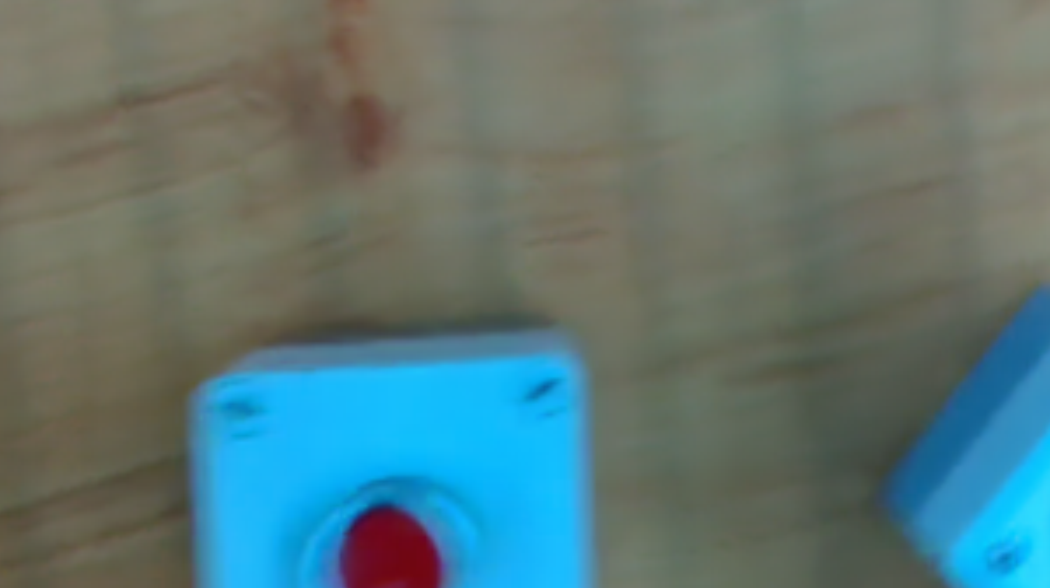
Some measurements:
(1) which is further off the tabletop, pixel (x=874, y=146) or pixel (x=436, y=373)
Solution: pixel (x=436, y=373)
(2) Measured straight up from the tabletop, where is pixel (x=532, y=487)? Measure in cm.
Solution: 8.4
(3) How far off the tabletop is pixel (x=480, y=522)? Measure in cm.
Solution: 8.5
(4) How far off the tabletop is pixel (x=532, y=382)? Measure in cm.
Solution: 8.4
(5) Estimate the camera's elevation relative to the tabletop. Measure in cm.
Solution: 40.1
